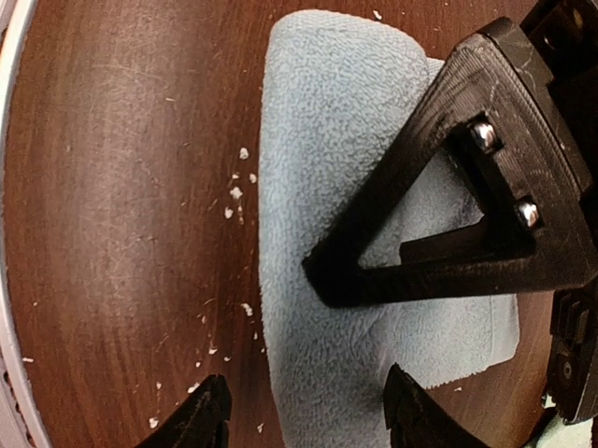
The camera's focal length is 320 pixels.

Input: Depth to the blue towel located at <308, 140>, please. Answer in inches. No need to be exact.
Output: 3 in.
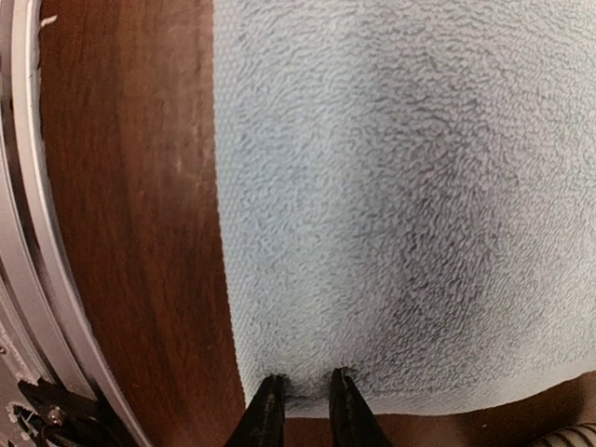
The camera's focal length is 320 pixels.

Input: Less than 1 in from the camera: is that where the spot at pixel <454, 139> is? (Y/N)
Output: N.
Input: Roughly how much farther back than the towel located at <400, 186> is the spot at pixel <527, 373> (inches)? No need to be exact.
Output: 1 in.
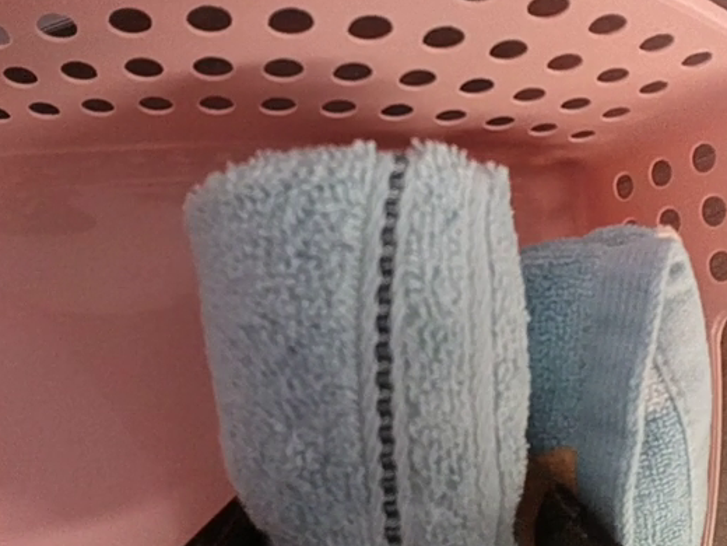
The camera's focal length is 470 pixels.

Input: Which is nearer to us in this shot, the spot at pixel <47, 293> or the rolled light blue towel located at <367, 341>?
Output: The rolled light blue towel located at <367, 341>.
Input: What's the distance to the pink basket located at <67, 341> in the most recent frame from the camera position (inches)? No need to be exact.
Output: 4 in.
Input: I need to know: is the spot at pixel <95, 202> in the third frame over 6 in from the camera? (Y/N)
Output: N.
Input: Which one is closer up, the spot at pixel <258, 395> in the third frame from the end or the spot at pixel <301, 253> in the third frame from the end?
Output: The spot at pixel <301, 253> in the third frame from the end.
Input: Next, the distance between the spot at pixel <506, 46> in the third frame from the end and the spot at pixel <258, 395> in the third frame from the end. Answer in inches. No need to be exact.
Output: 6 in.
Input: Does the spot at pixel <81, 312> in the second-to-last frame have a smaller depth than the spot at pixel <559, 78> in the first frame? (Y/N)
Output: N.
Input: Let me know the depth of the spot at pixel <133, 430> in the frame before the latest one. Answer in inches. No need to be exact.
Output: 5 in.
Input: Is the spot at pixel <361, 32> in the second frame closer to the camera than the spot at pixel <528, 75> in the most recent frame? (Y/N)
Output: Y.
